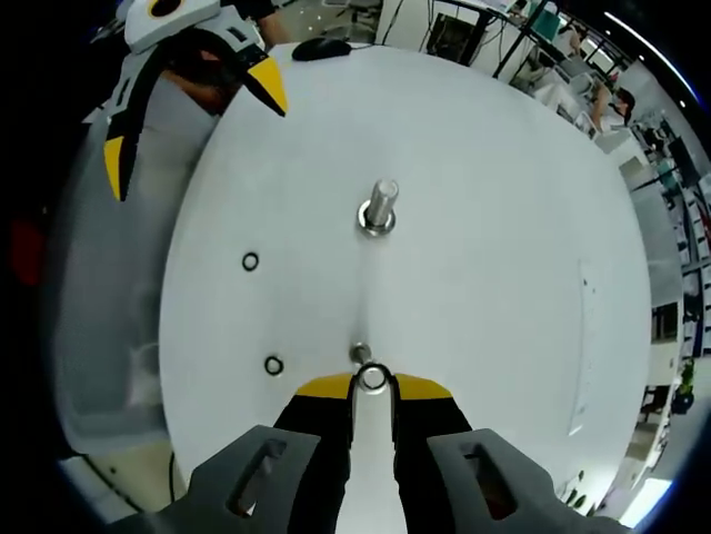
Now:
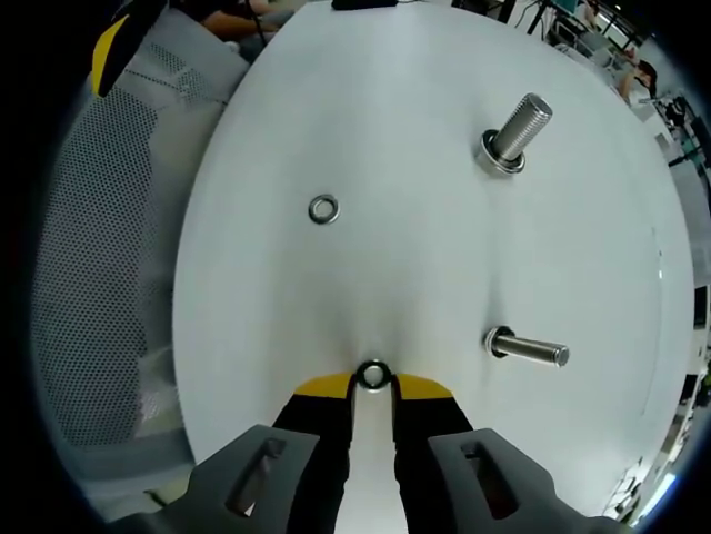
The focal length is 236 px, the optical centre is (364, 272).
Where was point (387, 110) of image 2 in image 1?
[301, 185]
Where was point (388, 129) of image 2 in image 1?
[299, 202]
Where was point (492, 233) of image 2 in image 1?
[360, 279]
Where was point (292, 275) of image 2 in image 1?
[232, 301]
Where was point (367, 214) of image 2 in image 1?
[276, 266]
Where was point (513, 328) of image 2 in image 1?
[372, 346]
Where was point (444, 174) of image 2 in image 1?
[331, 237]
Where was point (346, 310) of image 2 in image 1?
[260, 325]
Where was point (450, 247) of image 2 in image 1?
[326, 289]
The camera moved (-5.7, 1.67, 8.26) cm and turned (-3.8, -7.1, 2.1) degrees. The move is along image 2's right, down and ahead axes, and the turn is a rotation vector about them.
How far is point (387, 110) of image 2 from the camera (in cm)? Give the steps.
Same point in image 1: (301, 185)
Lens distortion: too large to triangulate
Estimated depth ≈ 14.6 cm
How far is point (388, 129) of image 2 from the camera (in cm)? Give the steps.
Same point in image 1: (299, 202)
Lens distortion: too large to triangulate
Estimated depth ≈ 14.3 cm
